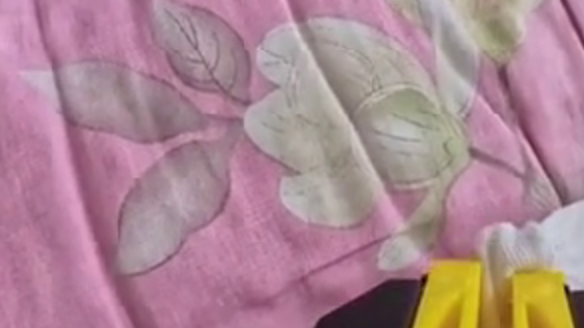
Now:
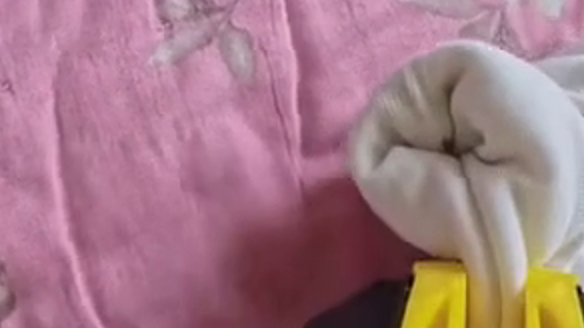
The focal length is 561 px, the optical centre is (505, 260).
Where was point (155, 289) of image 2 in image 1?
out of view
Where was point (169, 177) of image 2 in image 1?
out of view
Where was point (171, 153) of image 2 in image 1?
out of view
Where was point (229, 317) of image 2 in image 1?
out of view
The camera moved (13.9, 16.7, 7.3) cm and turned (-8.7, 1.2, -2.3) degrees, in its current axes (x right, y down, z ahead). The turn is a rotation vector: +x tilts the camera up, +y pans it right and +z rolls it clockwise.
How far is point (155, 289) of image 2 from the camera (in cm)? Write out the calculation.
Same point in image 1: out of view, so can't triangulate
Depth: about 17.5 cm
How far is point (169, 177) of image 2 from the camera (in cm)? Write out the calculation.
Same point in image 1: out of view, so can't triangulate
Depth: about 17.8 cm
